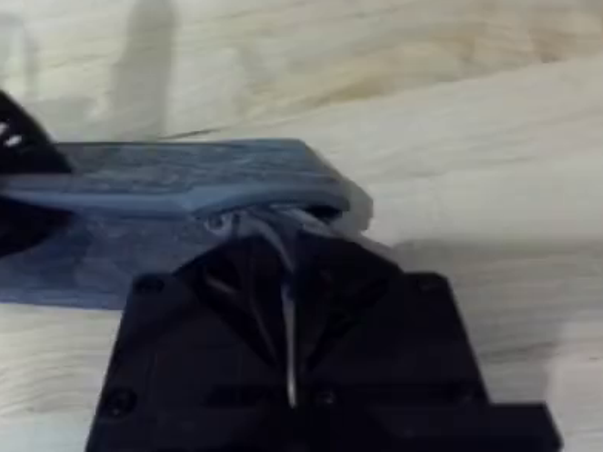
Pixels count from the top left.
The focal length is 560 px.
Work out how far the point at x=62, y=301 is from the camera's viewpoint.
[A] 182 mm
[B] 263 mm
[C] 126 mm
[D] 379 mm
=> [B]
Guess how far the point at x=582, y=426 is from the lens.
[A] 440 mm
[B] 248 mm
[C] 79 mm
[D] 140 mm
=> [B]
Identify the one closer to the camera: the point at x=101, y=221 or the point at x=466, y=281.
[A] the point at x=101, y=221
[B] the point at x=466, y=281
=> [A]
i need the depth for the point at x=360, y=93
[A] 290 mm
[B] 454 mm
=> [A]
